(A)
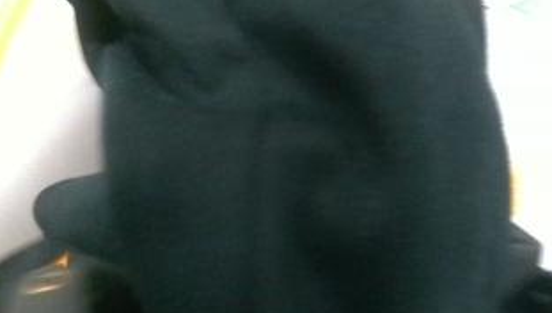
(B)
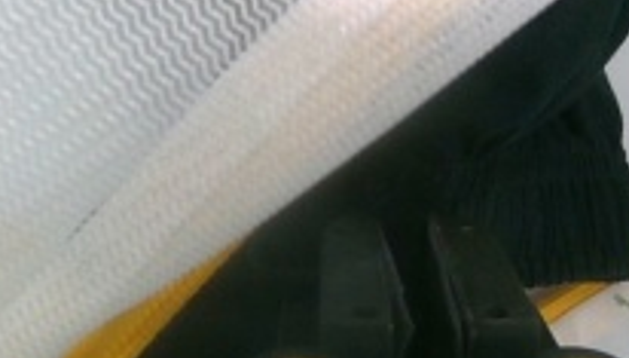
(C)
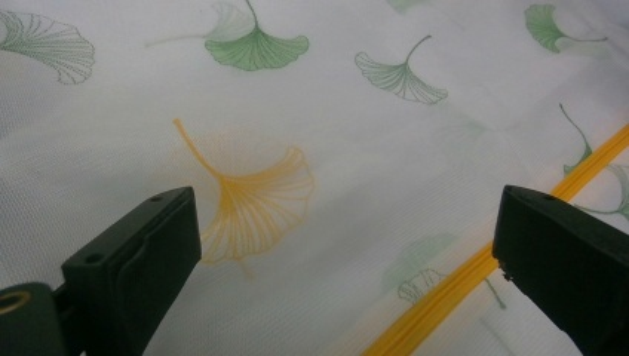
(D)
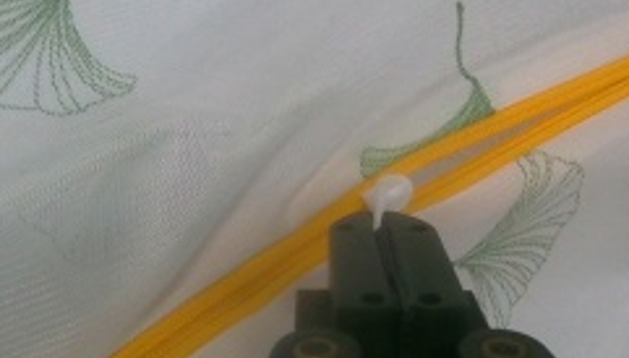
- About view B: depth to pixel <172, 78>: 0.08 metres
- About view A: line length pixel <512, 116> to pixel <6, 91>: 0.18 metres
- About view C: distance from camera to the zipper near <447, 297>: 0.14 metres
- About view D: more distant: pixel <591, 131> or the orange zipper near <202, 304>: pixel <591, 131>
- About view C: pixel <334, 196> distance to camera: 0.15 metres
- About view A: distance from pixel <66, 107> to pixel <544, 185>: 0.19 metres
